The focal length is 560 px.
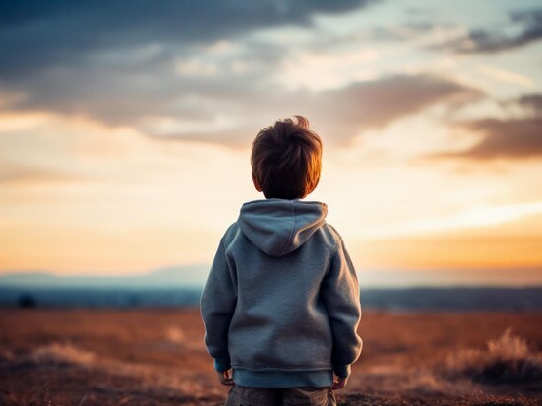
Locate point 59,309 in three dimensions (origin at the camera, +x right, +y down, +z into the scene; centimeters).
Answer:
(-1665, 839, 4443)

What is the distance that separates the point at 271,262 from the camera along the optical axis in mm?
3354

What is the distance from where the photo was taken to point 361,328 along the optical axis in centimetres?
2751

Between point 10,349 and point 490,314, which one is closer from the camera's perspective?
point 10,349

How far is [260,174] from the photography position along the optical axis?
11.3ft

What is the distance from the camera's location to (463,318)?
113 feet

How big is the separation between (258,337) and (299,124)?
4.38 feet

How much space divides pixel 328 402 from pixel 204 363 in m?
11.0

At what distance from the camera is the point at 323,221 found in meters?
3.40

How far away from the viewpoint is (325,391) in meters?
3.35

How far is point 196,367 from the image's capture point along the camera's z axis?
12.9 m

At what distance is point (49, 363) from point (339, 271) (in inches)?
299

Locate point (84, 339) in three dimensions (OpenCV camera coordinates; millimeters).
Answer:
(-5557, 4065, 16757)

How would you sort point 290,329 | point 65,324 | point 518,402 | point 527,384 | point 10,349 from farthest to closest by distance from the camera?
point 65,324
point 10,349
point 527,384
point 518,402
point 290,329

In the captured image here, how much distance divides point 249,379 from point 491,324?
28.3 meters

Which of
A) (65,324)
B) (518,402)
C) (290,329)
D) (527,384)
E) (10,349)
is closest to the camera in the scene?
(290,329)

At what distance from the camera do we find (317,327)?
327 cm

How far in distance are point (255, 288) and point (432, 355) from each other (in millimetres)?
13353

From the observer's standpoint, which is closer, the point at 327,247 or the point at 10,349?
the point at 327,247

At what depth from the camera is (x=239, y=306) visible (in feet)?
10.9

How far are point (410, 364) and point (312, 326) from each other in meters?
10.5

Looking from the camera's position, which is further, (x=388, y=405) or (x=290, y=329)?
(x=388, y=405)

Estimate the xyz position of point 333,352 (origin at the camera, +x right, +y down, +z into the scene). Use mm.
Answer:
(382, 912, 3398)
